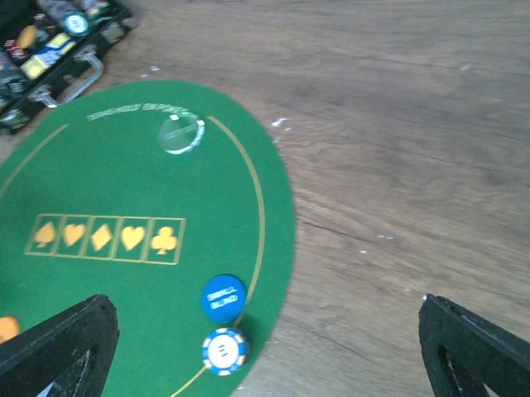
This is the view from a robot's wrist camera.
- the blue-white chip @ x=225, y=349, width
(in cm) Just the number.
= 4.3
- Which of these two is further from the camera: the blue disc @ x=224, y=294, the blue-white chip @ x=225, y=349?
= blue disc
- Is the blue disc @ x=224, y=294's width under 2.2cm? Write 1 for yes and 0 for no.
= 0
